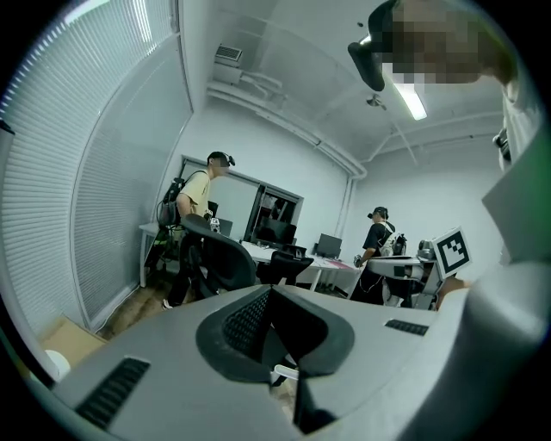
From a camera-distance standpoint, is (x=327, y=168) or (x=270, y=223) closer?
(x=270, y=223)

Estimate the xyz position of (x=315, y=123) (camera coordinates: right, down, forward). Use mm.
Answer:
(884, -2085, 2308)

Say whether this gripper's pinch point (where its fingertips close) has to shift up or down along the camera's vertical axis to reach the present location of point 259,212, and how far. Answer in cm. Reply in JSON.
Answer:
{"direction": "up", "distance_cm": 22.5}

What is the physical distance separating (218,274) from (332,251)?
9.012 ft

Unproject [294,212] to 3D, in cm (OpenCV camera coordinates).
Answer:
(43.2, -19.1, 264.9)

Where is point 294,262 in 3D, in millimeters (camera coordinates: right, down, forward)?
(242, 472, 1454)

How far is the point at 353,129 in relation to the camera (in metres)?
2.204

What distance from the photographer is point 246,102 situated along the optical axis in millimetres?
1575

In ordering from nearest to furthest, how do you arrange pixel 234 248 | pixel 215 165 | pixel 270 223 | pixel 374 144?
pixel 234 248, pixel 215 165, pixel 270 223, pixel 374 144

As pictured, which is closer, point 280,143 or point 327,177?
point 280,143

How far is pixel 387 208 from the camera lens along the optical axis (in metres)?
2.217

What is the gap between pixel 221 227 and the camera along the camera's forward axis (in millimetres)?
1866

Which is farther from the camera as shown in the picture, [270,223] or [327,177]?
[327,177]

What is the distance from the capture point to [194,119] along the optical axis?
1496 mm

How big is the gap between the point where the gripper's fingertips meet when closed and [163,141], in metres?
1.835

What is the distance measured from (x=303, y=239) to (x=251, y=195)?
1.340 m

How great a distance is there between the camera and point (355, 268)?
7.418ft

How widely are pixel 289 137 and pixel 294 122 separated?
16.04 inches

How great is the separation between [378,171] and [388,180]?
1.230 ft

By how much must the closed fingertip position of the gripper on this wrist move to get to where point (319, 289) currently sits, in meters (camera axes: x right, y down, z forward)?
(1.057, 1.533, 2.612)

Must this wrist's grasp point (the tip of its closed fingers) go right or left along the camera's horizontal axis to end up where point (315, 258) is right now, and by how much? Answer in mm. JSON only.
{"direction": "right", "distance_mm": 763}

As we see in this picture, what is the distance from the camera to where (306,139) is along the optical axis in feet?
7.078

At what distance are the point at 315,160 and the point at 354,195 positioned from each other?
1.444 metres

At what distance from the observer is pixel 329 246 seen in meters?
2.547

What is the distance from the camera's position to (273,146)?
2164mm

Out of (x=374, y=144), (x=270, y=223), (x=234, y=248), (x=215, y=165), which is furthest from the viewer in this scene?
(x=374, y=144)

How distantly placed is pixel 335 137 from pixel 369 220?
2.037 metres
